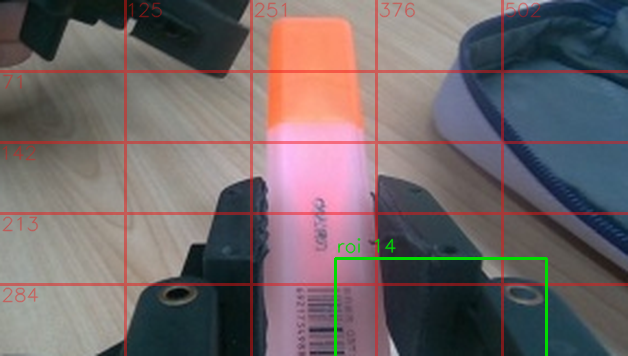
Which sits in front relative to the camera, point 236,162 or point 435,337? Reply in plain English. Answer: That would be point 435,337.
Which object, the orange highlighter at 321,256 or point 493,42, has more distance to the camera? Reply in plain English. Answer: The farther one is point 493,42.
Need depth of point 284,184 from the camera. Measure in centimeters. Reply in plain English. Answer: The camera is 9.4 cm from point 284,184.
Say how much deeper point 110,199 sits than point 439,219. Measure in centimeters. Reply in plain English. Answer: 12.7 cm more distance.
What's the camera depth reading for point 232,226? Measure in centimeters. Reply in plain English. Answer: Close to 7.9 cm.
